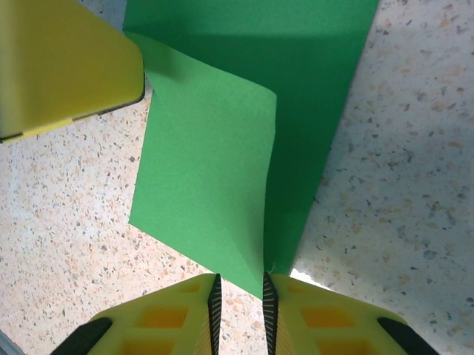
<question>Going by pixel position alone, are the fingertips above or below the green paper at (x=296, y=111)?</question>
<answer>Below.</answer>
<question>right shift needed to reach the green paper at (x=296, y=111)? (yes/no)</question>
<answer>Yes.</answer>
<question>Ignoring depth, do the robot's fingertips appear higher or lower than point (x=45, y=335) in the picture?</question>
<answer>Higher.</answer>
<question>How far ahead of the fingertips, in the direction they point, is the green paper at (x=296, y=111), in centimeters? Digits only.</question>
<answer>4.7</answer>
